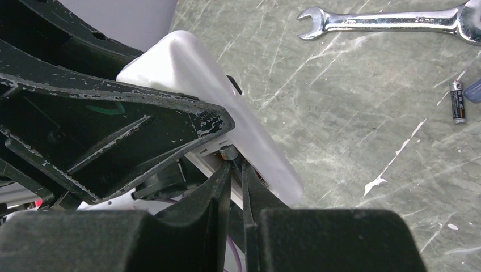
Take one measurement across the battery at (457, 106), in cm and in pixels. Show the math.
Real size ≈ 4.3 cm
Edges: (455, 80), (459, 122)
Size in pixels = √((459 − 455)² + (122 − 80)²) = 42 px
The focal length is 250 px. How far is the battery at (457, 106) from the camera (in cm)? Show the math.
Distance from the camera = focal length × real size ÷ size in pixels = 250 × 4.3 ÷ 42 = 25.6 cm
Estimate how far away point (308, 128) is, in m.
0.357
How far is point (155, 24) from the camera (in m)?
0.561
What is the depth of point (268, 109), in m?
0.399
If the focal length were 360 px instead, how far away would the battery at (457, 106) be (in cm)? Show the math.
Distance from the camera = focal length × real size ÷ size in pixels = 360 × 4.3 ÷ 42 = 36.9 cm
